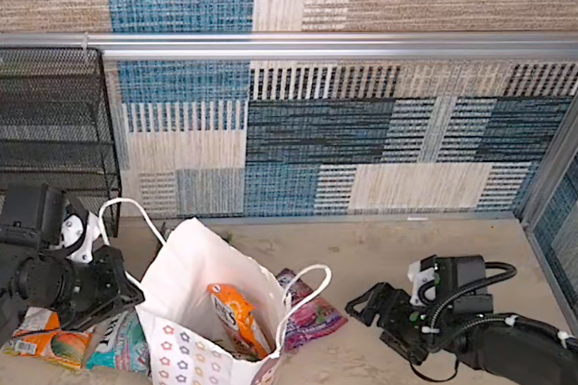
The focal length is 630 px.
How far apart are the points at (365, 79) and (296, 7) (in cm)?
18.5
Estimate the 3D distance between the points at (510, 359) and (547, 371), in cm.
6.8
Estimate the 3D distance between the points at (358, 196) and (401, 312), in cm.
41.9
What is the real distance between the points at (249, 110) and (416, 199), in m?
0.41
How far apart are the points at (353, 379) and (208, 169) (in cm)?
47.1
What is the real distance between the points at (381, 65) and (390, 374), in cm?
50.8
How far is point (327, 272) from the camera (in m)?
0.68
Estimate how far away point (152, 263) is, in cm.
83.9
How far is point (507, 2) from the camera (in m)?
0.96
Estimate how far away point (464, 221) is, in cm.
126.7
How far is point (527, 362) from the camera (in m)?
0.64
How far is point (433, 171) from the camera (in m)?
1.22
